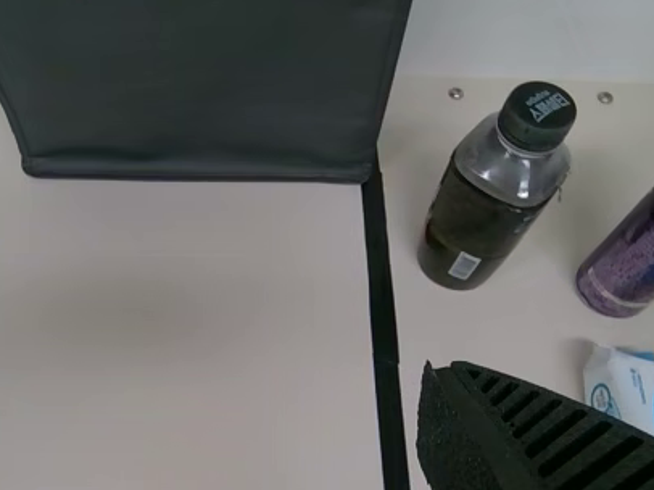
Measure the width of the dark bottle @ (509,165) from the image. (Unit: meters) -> Best guess: 0.066 meters.
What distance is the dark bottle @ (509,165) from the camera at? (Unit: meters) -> It's about 0.387 meters away.
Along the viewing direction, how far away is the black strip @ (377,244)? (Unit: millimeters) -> The camera is 519 millimeters from the black strip @ (377,244).
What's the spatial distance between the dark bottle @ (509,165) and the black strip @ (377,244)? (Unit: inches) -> Best guess: 5.8 inches.
